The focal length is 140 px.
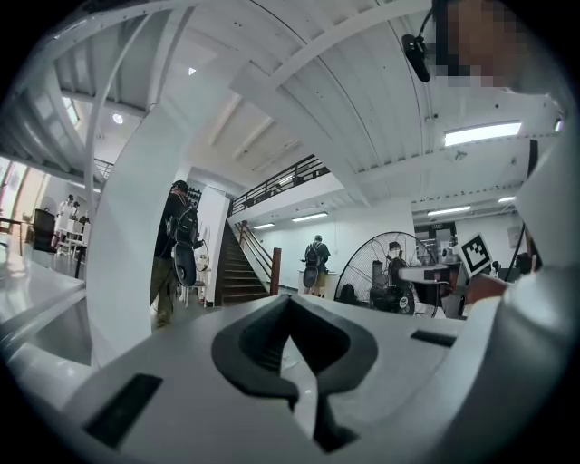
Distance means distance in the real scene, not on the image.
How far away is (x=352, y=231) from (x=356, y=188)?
4.554 feet

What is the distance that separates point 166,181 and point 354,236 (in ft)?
12.326

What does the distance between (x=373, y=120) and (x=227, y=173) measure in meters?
5.977

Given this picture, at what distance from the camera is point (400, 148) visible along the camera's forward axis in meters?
1.502

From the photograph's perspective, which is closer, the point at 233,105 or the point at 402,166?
the point at 402,166

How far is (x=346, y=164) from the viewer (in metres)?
2.085

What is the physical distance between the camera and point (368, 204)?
3057mm

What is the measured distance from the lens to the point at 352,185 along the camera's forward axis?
93.20 inches

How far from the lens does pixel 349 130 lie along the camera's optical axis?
1.447 m

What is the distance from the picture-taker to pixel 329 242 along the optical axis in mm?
3828

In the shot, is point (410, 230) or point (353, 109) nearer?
point (353, 109)

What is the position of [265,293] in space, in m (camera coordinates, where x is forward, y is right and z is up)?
(3.355, -0.582, -1.737)

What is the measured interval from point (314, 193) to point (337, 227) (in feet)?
4.470

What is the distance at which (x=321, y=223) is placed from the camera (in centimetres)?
418.8

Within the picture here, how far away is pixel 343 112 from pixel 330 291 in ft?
11.649

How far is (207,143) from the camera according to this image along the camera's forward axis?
4.776 meters

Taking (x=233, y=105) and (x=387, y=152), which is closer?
(x=387, y=152)

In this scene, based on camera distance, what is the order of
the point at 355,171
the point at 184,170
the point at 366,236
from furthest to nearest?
the point at 184,170 → the point at 366,236 → the point at 355,171

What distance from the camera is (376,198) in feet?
9.938

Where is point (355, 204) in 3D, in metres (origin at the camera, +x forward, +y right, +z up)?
(3.568, 1.936, 0.658)

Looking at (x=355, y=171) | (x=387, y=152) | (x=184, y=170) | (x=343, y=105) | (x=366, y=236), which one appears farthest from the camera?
(x=184, y=170)

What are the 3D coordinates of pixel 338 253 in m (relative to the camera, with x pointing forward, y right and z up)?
(3.555, 1.408, -0.707)

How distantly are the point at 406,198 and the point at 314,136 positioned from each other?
2.932 m
